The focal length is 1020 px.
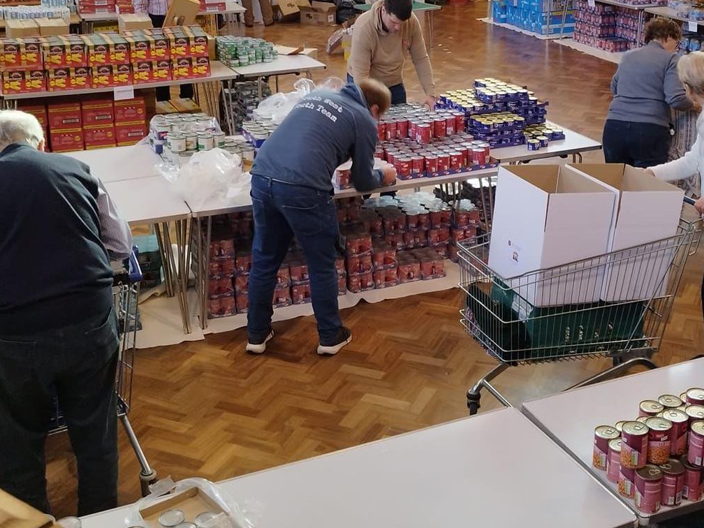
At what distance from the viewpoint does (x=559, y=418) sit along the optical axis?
10.6 ft

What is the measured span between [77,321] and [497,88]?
4.07 m

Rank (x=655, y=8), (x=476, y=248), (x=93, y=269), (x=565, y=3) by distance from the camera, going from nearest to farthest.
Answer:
(x=93, y=269) < (x=476, y=248) < (x=655, y=8) < (x=565, y=3)

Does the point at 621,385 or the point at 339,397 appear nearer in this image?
the point at 621,385

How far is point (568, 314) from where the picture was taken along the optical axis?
4.00 m

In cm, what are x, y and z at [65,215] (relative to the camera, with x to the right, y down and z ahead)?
(-98, -17, 357)

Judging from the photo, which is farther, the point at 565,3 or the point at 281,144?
the point at 565,3

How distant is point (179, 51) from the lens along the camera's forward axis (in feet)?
26.5

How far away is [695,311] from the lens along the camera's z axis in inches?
236

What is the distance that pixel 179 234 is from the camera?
606cm

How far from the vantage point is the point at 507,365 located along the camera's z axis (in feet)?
13.2

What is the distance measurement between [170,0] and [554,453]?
7.91 metres

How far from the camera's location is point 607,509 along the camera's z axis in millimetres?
2776

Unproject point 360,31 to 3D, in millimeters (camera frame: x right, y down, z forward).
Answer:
(56, -1550, 6805)

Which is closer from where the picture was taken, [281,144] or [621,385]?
[621,385]

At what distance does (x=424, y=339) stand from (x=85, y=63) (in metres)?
3.75

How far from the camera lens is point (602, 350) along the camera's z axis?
4.04 m

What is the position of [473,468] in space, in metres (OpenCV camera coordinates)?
(0.36, 0.60, 2.99)

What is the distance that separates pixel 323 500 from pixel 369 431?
2.00 m

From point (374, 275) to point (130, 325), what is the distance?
84.8 inches

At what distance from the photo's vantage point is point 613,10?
13.6 meters

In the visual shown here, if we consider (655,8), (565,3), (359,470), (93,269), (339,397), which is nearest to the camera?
(359,470)

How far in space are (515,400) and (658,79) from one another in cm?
233
